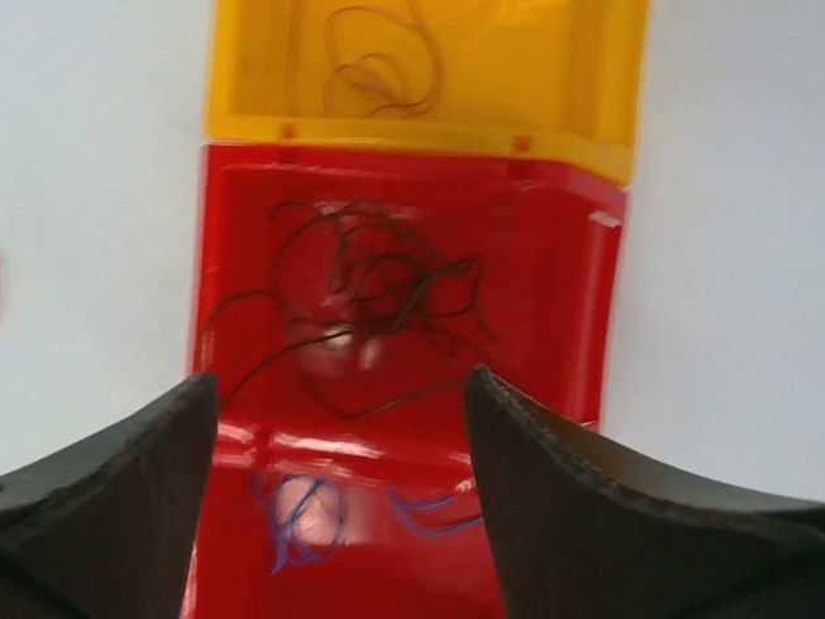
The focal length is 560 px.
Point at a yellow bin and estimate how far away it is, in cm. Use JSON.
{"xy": [502, 78], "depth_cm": 27.5}
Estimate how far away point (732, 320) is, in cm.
27.2
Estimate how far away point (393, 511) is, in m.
0.299
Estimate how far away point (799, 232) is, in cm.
26.5
